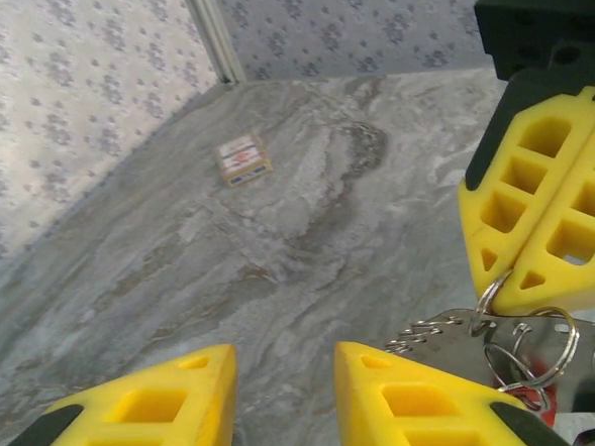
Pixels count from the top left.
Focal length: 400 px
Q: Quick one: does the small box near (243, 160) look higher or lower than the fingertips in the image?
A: higher
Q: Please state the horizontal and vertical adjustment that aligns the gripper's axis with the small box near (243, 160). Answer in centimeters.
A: left 4.8 and down 8.2
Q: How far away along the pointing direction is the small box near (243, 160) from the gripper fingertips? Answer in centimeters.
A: 41.6
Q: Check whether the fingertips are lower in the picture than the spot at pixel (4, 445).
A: no
